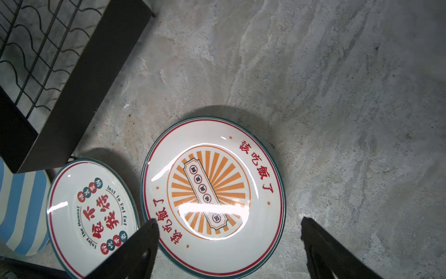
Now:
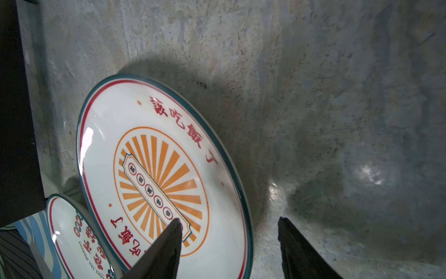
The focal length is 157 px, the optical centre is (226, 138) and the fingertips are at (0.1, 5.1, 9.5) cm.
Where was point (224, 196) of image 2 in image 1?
[266, 211]
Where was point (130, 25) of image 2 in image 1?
[238, 89]
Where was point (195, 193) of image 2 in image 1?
[242, 202]
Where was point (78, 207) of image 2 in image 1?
[121, 180]
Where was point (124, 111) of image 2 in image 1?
[213, 135]
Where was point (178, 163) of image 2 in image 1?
[238, 180]
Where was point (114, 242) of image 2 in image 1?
[151, 216]
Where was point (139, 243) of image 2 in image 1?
[172, 223]
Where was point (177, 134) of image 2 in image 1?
[247, 164]
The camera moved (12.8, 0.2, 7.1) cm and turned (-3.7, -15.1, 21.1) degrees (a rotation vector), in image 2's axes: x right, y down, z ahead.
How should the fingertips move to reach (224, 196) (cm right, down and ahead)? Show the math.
Match in image 1: (266, 211)
Lens distortion: small
Without the rotation = (266, 211) rotated by (3.7, 15.1, -21.1) degrees = (337, 179)
Shift in x = 337 − 224 = 113 px
Pixels from centre = 337 − 226 = 111 px
Depth = (focal length × move right − pixels from centre × move ahead) ÷ shift = (157 × 12.8 − 111 × 7.1) ÷ 113 = (2009.6 − 788.1) ÷ 113 = 1221.5 ÷ 113 = 10.8 cm
Right of the camera ≈ -0.2 cm
Down from the camera ≈ 3.8 cm
Offset = (right, down, depth) − fingertips = (-0.2, 3.8, 10.8) − (0.1, 5.1, 9.5) = (-0.3, -1.3, 1.3) cm
Between the fingers? no
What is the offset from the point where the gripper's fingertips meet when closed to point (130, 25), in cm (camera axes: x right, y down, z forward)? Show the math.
Match in image 1: (238, 89)
Lens distortion: small
Without the rotation = (238, 89) rotated by (3.7, 15.1, -21.1) degrees = (259, 67)
Shift in x = 259 − 130 = 129 px
Pixels from centre = 259 − 226 = 33 px
Depth = (focal length × move right − pixels from centre × move ahead) ÷ shift = (157 × 12.8 − 33 × 7.1) ÷ 129 = (2009.6 − 234.3) ÷ 129 = 1775.3 ÷ 129 = 13.8 cm
Right of the camera ≈ -8.5 cm
Down from the camera ≈ -9.2 cm
Offset = (right, down, depth) − fingertips = (-8.5, -9.2, 13.8) − (0.1, 5.1, 9.5) = (-8.6, -14.3, 4.3) cm
Between the fingers? no
